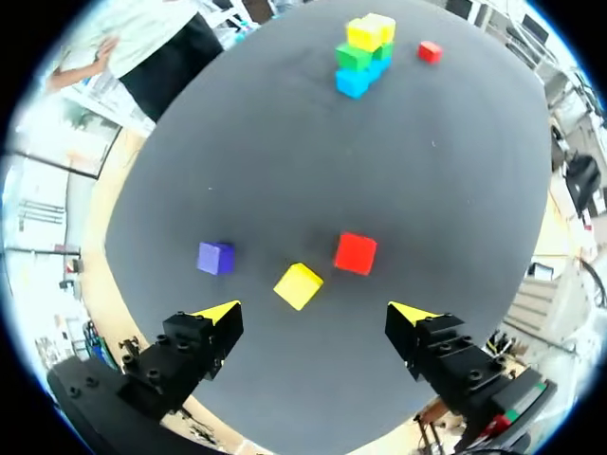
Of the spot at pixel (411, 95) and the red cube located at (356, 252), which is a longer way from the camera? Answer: Between the spot at pixel (411, 95) and the red cube located at (356, 252), the one lying at greater depth is the spot at pixel (411, 95).
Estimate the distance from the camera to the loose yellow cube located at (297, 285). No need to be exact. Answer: Measured from the camera, the loose yellow cube located at (297, 285) is 17 cm away.
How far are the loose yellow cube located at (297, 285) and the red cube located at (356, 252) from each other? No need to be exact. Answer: From the loose yellow cube located at (297, 285) to the red cube located at (356, 252) it is 6 cm.
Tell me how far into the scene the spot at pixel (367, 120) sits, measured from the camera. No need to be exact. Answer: The camera is separated from the spot at pixel (367, 120) by 20 cm.
